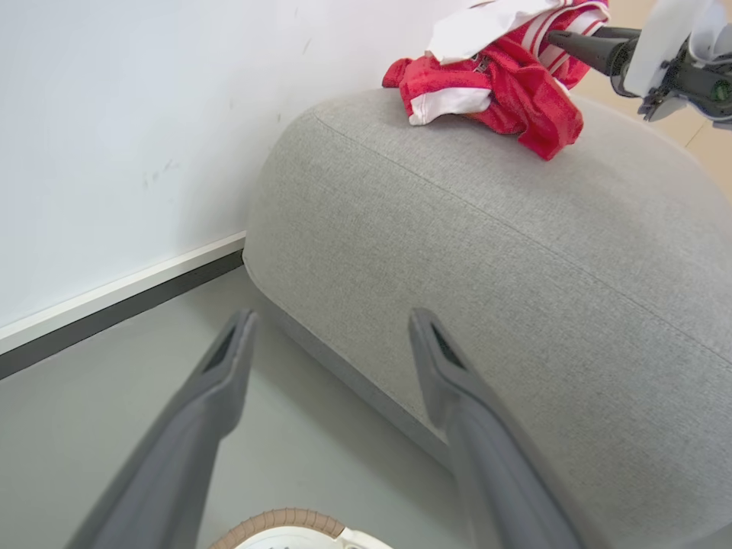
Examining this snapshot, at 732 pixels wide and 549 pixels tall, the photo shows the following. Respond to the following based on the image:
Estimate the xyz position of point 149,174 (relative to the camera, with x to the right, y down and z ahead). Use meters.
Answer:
(-0.252, -0.117, 0.414)

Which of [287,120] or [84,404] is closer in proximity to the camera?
[84,404]

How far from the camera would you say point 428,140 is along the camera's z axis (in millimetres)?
368

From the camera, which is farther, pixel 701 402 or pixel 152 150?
pixel 152 150

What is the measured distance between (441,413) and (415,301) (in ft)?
0.872

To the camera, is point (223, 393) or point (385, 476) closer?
point (223, 393)

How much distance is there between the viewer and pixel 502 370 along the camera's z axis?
0.325 metres

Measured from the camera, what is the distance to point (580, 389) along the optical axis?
0.300 meters

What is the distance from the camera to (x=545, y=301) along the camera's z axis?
30.4cm

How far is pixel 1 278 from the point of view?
0.327 metres

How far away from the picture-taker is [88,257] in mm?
399

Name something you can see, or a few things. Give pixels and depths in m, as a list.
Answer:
- red clothing [500, 84]: 0.374 m
- light grey seat [523, 267]: 0.310 m
- white wall [27, 152]: 0.297 m

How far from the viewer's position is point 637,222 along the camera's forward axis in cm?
34.1

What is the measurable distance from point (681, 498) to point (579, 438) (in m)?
0.084

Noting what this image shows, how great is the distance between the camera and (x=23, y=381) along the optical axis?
375 mm

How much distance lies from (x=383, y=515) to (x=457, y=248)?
1.020 feet

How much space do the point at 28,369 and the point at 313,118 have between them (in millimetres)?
440

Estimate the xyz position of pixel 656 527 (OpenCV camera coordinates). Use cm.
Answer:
(24.0, 20.9, 31.0)
